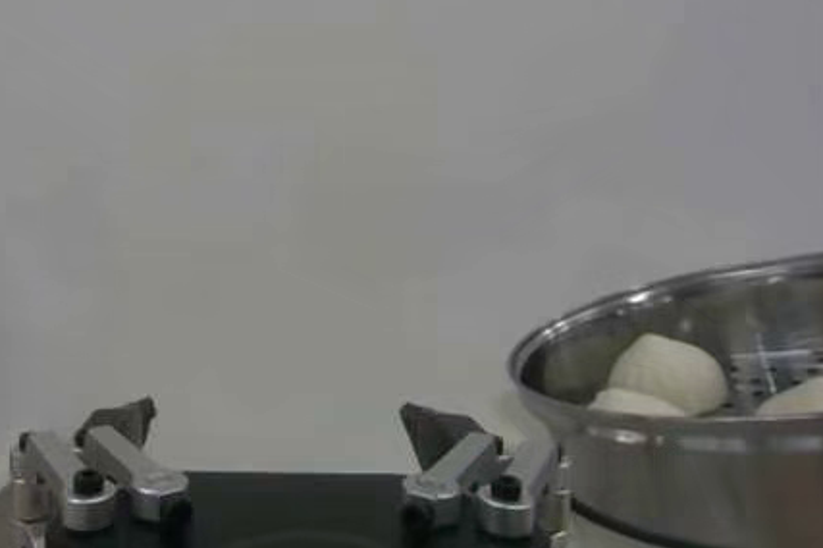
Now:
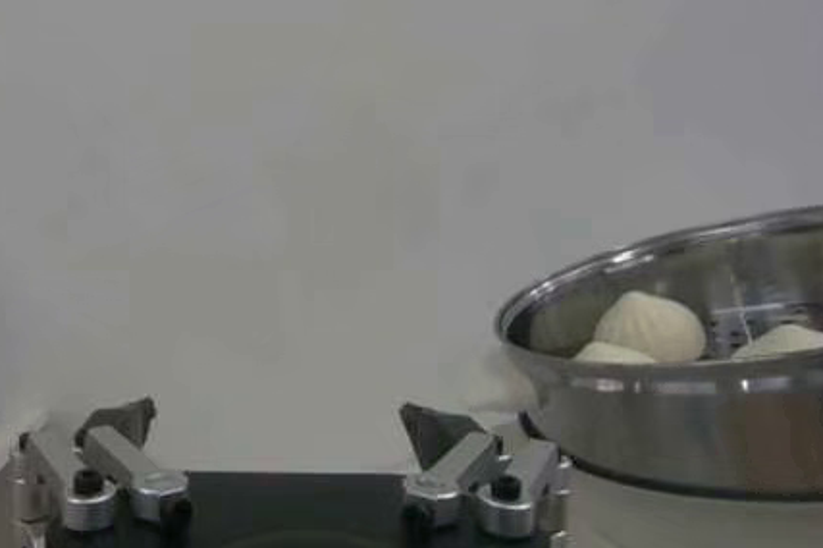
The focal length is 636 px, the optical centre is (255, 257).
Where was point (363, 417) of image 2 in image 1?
[365, 453]
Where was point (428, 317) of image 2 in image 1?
[434, 352]
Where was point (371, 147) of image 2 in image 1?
[377, 177]
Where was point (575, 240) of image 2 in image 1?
[584, 276]
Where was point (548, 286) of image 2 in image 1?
[562, 326]
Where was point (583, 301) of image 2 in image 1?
[598, 343]
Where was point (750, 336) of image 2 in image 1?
[774, 385]
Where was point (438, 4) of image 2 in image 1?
[448, 36]
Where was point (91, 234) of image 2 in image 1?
[91, 259]
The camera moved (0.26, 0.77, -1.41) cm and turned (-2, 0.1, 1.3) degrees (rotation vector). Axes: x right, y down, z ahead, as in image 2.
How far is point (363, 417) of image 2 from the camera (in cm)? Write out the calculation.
Same point in image 1: (365, 453)
Lens distortion: small
With the camera's turn undone = (365, 453) rotated by (2, -0.1, -1.3) degrees = (367, 426)
Shift in y = 426 - 417 = 9 px, too small to triangulate
Estimated depth ≈ 76.5 cm
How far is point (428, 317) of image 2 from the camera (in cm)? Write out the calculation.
Same point in image 1: (434, 352)
Lens distortion: small
With the camera's turn undone = (434, 352) rotated by (2, -0.1, -1.3) degrees = (434, 325)
Shift in y = 325 - 317 = 8 px, too small to triangulate
Estimated depth ≈ 74.4 cm
